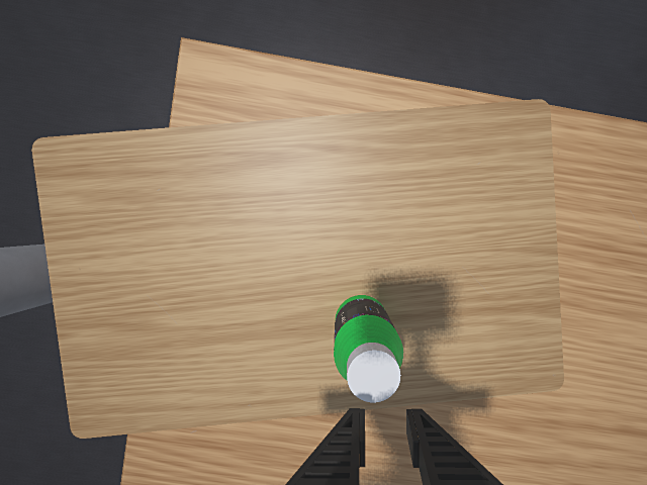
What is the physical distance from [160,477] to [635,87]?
131.5 centimetres

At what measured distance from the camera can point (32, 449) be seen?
1053 mm

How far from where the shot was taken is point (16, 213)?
3.334 feet

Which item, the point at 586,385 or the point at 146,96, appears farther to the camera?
the point at 146,96

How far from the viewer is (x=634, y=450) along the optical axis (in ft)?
1.01

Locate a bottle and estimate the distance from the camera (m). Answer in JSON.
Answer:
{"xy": [367, 349], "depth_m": 0.202}

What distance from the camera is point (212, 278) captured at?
31.6 centimetres

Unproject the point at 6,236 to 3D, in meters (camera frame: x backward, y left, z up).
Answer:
(-1.021, 0.827, 0.014)

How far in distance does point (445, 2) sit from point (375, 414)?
3.398 ft

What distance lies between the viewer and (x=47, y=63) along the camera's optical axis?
0.99 metres

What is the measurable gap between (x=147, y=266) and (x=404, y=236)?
8.68 inches

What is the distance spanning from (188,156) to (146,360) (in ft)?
0.58

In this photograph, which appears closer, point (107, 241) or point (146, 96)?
point (107, 241)

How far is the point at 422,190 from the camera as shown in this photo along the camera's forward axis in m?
0.30

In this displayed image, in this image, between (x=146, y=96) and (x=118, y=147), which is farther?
(x=146, y=96)

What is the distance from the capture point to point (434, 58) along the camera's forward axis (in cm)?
94.0

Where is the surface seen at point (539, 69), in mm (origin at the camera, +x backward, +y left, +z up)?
(-928, -585, 467)

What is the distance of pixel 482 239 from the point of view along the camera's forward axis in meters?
0.30
